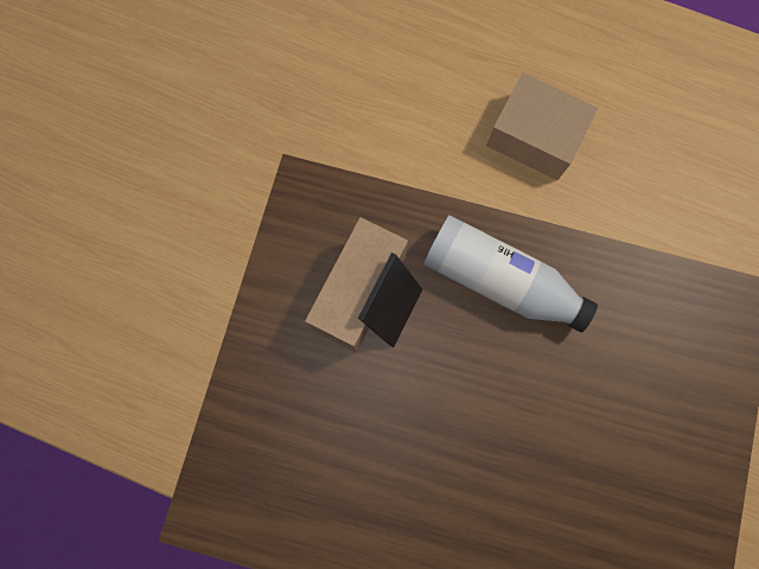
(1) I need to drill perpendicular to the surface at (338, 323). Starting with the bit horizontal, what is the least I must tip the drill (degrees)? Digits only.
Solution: 90
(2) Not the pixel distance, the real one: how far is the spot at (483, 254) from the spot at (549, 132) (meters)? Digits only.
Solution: 0.137
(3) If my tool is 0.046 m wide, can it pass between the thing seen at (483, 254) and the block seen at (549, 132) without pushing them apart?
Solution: Yes
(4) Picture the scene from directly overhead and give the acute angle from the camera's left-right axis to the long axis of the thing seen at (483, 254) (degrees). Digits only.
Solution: 28
